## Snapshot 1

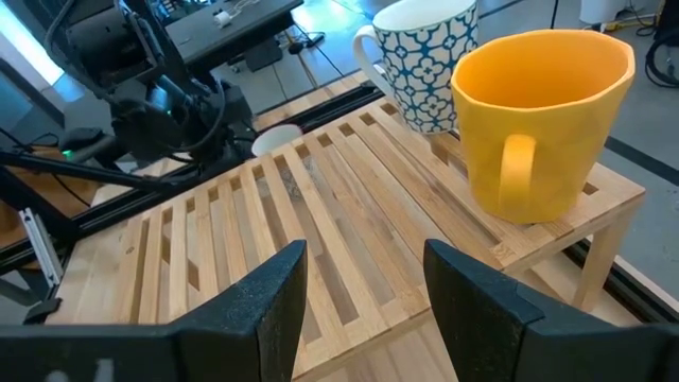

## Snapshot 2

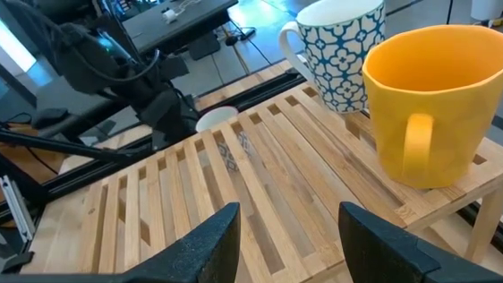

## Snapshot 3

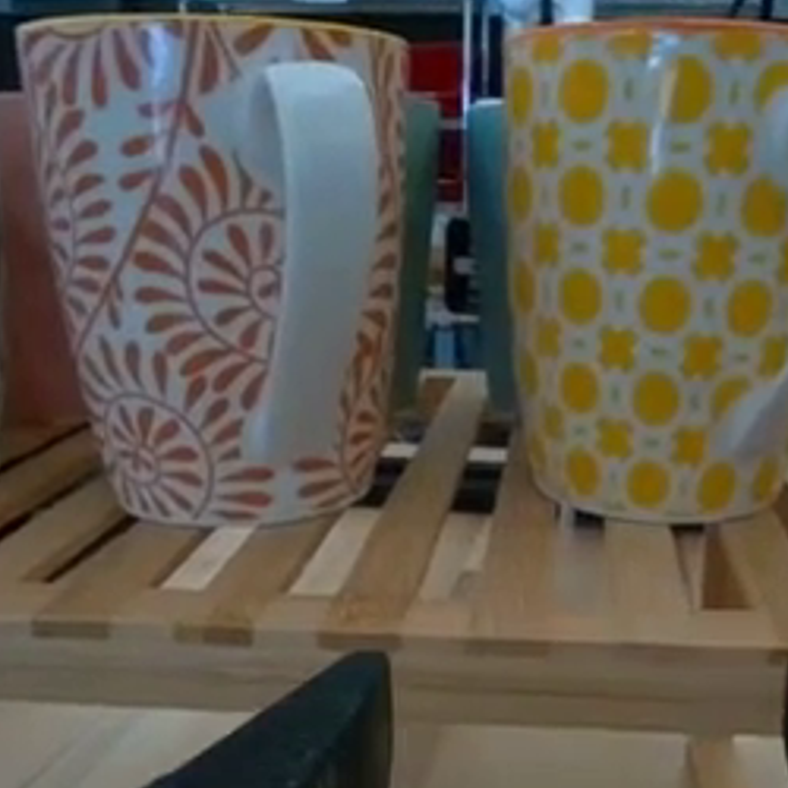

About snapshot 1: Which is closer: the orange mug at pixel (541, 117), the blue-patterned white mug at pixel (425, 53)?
orange mug
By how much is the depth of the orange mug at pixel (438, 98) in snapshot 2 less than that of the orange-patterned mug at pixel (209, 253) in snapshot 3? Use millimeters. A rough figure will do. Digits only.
40
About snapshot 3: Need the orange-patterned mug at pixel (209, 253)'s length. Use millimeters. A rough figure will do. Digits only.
104
